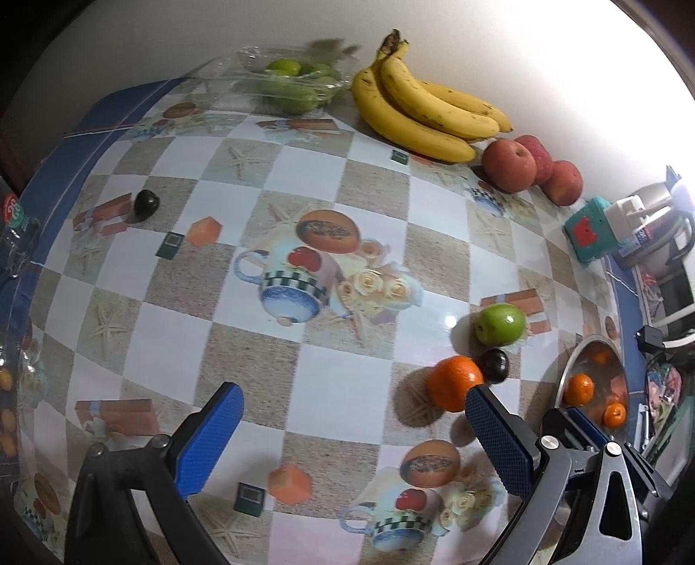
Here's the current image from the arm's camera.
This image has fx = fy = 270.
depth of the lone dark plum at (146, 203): 0.169 m
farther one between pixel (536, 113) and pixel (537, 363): Pixel (536, 113)
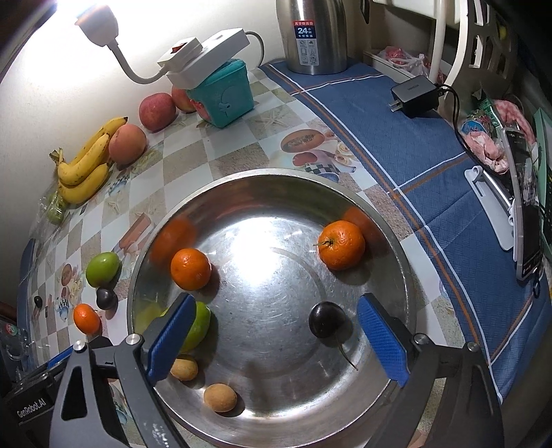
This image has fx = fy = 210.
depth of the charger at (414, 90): 0.192 m
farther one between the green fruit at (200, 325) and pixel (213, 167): Pixel (213, 167)
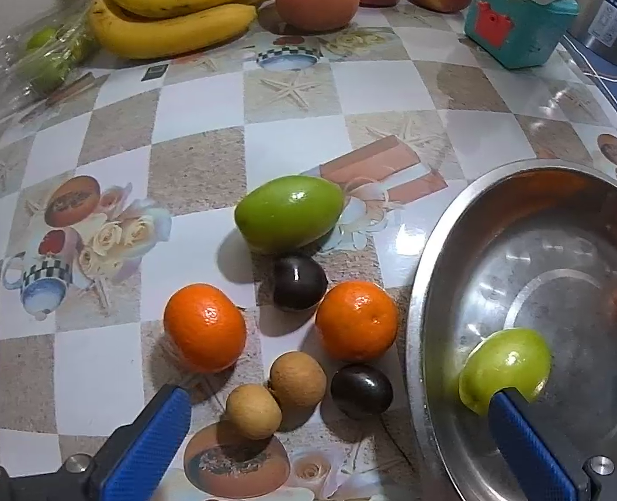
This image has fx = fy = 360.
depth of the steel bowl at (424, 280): 0.150 m
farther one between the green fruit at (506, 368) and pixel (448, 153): Pixel (448, 153)
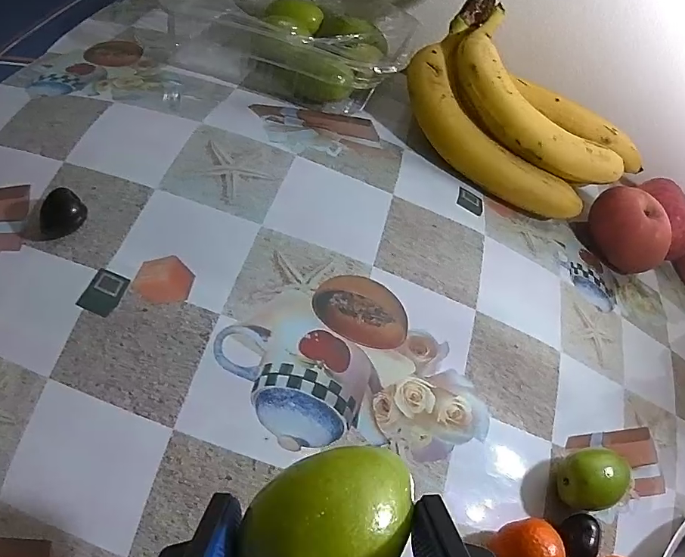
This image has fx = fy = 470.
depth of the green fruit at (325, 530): 0.086 m
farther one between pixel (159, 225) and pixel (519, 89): Pixel (519, 89)
